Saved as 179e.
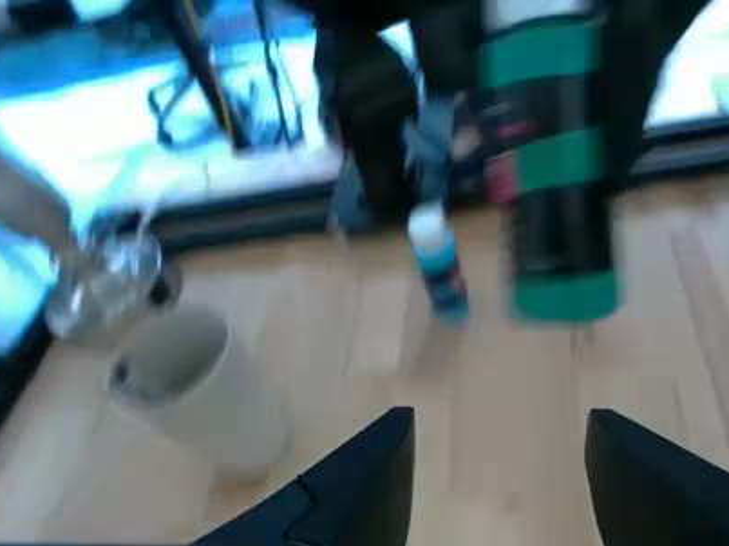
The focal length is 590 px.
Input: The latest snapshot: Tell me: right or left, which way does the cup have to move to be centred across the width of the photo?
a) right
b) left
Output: a)
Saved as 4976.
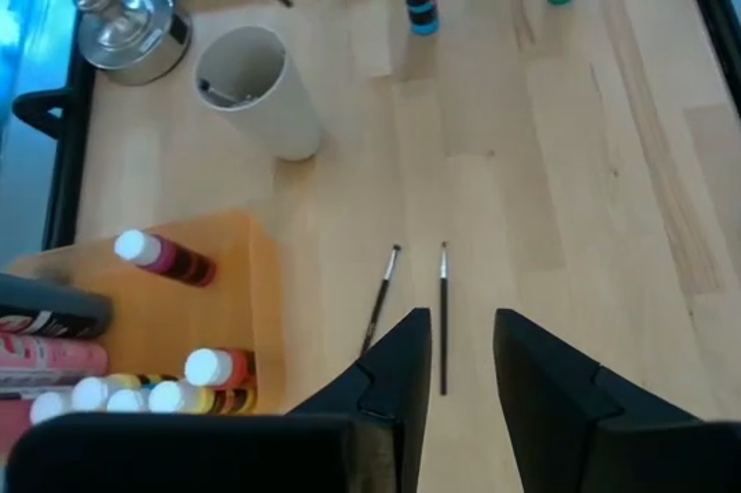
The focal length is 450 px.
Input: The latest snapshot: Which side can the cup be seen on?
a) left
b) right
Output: a)
